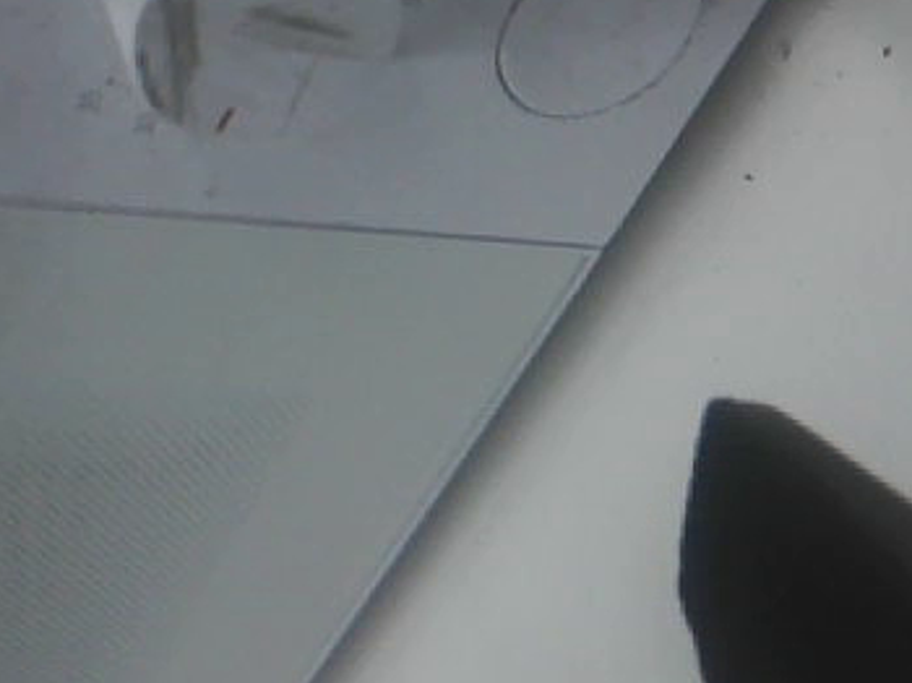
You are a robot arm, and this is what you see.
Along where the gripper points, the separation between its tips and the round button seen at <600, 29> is 98 millimetres.
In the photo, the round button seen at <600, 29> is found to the right of the gripper.
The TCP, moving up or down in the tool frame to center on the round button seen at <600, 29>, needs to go 18 millimetres up.
